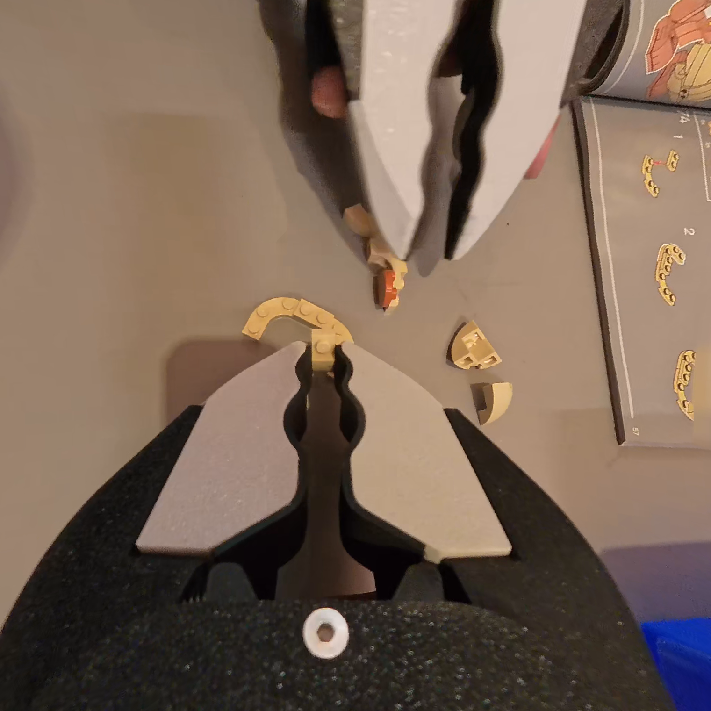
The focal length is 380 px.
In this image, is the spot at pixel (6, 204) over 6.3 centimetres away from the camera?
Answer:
yes
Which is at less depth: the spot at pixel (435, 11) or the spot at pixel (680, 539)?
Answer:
the spot at pixel (435, 11)
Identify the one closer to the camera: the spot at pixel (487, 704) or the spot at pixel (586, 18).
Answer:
the spot at pixel (487, 704)
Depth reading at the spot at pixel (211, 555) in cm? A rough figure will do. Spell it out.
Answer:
six centimetres
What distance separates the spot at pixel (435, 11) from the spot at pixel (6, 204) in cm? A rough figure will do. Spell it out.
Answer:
eighteen centimetres
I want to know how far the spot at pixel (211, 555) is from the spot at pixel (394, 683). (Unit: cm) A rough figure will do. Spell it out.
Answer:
three centimetres
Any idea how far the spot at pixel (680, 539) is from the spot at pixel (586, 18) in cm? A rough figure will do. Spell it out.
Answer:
twenty centimetres
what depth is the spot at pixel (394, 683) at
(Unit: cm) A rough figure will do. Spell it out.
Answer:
four centimetres
